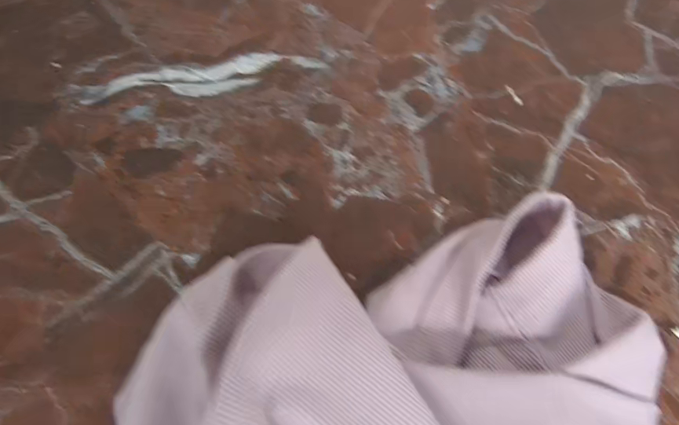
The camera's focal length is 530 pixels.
From where the picture was taken, point column 564, row 125 is about 304 mm away.
The range from the camera to point column 476, row 343 is 246 mm.
The camera is separated from the cloth at column 401, row 401 by 191 mm.
The depth of point column 100, row 276 is 264 mm.
As the crow flies, point column 74, row 53 to the cloth at column 401, row 401 is 235 mm.
Depth-wise, of point column 487, row 344 and point column 195, row 99, the nearer is point column 487, row 344.
The camera sees point column 139, row 274 at a depth of 265 mm.
